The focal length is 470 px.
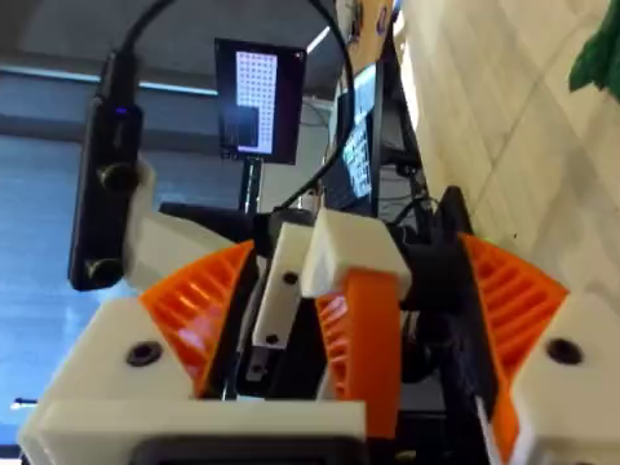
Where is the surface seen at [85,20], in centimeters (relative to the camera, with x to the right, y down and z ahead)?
(-139.1, -132.6, 301.3)

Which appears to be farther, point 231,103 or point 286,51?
point 231,103

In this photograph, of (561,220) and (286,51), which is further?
(286,51)

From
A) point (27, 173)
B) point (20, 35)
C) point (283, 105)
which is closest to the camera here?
point (283, 105)

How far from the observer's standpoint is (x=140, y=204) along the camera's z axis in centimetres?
29.4

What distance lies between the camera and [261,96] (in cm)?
199.5

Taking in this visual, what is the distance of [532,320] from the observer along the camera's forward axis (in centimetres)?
15.4

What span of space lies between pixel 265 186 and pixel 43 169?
1287mm

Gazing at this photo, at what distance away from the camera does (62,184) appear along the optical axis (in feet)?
9.122

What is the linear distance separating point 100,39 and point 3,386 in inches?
84.27

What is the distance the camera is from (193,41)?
9.937 ft

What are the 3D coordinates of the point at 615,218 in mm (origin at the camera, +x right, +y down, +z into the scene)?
(174, -8, 259)

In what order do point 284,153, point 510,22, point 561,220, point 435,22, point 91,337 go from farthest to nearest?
point 284,153 → point 435,22 → point 510,22 → point 561,220 → point 91,337

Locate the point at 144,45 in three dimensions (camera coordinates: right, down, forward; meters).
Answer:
(-1.044, -1.181, 3.038)

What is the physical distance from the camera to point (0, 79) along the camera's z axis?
3.215m

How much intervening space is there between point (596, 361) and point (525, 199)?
0.246m

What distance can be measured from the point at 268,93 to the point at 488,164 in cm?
167.9

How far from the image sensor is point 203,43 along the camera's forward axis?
303.0 centimetres

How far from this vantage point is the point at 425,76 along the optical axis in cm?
61.7

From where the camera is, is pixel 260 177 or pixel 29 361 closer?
pixel 29 361

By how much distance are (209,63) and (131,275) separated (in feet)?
10.107

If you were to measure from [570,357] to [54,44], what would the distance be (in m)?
3.666

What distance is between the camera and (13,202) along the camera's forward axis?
104.11 inches
